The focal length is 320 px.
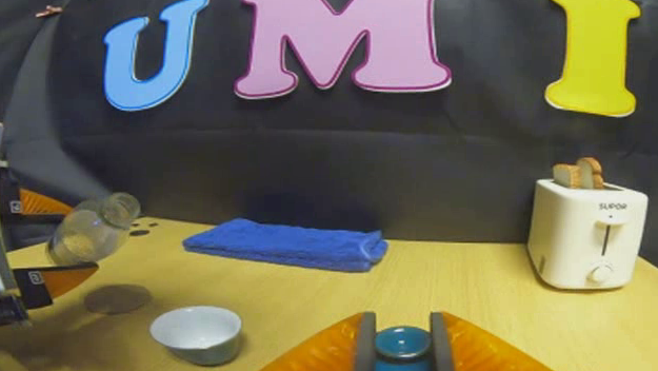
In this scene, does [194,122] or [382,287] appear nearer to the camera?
[382,287]

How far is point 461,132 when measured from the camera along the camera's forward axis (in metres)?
0.47

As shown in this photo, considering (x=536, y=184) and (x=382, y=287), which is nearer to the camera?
(x=382, y=287)

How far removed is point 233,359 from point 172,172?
573 mm

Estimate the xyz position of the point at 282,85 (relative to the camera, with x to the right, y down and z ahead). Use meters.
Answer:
(-0.089, -0.197, 0.529)

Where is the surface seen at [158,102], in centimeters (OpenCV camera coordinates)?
(-41.0, -22.1, 62.2)

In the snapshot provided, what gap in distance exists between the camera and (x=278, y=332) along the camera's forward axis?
0.933 ft

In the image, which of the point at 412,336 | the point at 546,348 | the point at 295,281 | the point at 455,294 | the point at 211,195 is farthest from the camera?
the point at 211,195

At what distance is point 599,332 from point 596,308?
5.9cm

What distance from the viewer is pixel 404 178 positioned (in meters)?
0.53

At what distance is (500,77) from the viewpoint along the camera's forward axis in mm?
418

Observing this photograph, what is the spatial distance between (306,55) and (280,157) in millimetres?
212

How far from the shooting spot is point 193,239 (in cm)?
53.5

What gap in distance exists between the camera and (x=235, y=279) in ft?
1.37

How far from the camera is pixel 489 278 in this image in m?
0.37

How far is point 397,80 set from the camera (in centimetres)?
47.2

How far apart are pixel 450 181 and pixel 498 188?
3.34 inches

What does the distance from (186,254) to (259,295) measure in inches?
8.83

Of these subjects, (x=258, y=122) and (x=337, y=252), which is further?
(x=258, y=122)

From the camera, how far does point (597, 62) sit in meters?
0.34

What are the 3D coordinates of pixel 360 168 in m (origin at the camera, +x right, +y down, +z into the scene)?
(0.053, -0.033, 0.542)

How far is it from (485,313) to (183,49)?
2.467ft

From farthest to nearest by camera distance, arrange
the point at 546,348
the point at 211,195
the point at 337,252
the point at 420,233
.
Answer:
1. the point at 211,195
2. the point at 420,233
3. the point at 337,252
4. the point at 546,348
